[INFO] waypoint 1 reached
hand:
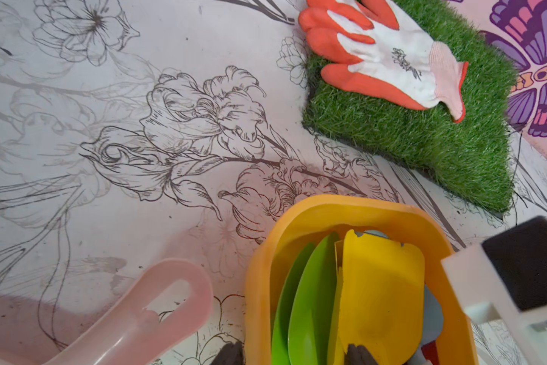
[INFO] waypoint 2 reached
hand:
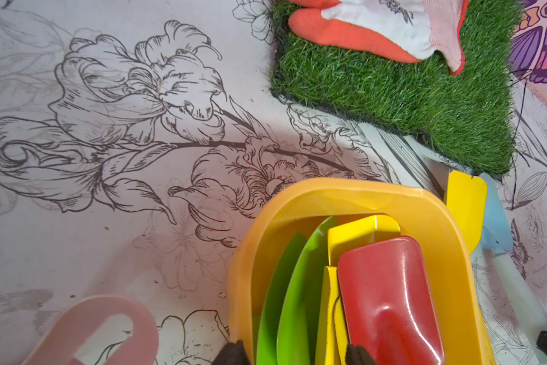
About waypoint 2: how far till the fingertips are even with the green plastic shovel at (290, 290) 1.2 inches forward.
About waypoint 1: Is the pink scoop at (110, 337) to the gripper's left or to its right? For the pink scoop at (110, 337), it's left.
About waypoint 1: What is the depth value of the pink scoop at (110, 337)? Close to 4.6 inches.
